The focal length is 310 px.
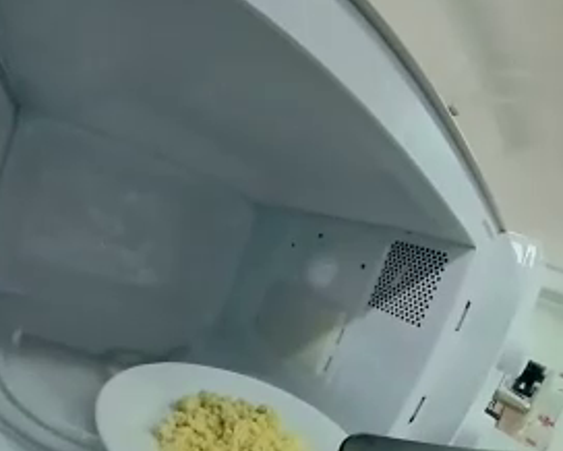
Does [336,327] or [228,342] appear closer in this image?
[336,327]

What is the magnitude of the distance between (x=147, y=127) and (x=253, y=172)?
10.0 cm

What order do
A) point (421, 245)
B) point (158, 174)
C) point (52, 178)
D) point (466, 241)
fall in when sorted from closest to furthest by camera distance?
point (466, 241), point (421, 245), point (52, 178), point (158, 174)

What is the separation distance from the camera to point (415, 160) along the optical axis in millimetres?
137

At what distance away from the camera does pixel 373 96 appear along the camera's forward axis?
0.376ft

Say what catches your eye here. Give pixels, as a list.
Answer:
- glass turntable ring [11, 387]

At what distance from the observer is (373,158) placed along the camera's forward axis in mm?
151

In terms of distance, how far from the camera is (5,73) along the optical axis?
154 millimetres

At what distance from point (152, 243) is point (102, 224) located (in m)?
0.059

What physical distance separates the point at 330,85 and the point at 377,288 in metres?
0.177

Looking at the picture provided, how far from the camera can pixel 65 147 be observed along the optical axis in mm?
272

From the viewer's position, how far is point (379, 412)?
19.8 centimetres

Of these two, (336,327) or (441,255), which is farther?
(336,327)

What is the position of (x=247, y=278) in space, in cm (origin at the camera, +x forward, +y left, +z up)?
(37.3, 4.1, -6.3)

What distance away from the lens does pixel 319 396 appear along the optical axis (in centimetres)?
23.7

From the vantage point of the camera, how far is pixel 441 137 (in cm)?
14.7

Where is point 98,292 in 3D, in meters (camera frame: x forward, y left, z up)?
(0.301, 0.199, -0.065)
